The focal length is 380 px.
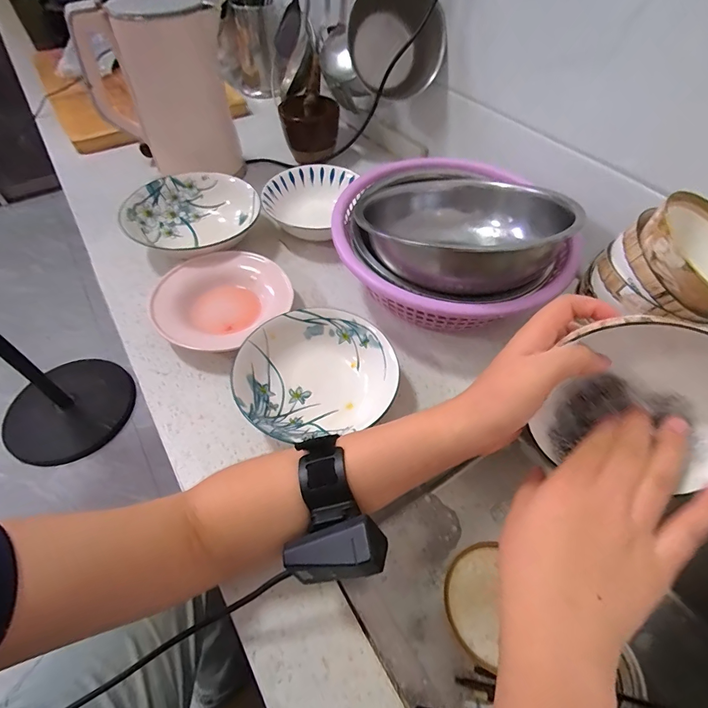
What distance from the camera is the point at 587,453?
266 mm

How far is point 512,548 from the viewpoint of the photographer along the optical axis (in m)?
0.244

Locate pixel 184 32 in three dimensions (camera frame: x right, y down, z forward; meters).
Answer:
(-0.247, -0.470, 0.559)

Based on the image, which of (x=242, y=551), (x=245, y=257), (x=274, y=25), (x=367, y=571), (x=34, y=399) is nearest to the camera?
(x=367, y=571)

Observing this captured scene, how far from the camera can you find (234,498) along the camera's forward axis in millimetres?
295

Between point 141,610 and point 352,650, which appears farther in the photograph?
point 352,650

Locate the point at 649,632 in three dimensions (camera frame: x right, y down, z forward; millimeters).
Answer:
(379, 357, 491)

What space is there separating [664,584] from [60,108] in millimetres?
1259

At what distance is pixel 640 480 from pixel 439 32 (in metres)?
0.641

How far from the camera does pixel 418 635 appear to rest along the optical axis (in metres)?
0.469

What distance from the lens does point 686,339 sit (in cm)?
26.3

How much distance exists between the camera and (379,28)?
2.022 feet

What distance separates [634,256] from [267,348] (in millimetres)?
389

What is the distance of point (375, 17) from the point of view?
1.947 ft

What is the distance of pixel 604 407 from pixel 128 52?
791mm

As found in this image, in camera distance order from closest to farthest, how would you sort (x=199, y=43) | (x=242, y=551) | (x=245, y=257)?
(x=242, y=551), (x=245, y=257), (x=199, y=43)

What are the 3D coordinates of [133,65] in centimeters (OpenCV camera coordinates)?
(-35.8, -46.9, 61.9)

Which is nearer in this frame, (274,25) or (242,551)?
(242,551)

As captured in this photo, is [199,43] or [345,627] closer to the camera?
[345,627]

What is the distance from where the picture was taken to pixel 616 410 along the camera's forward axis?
0.282 metres

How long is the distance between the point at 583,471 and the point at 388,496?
136 millimetres

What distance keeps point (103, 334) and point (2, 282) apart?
16.38 inches

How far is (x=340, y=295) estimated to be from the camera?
542 mm
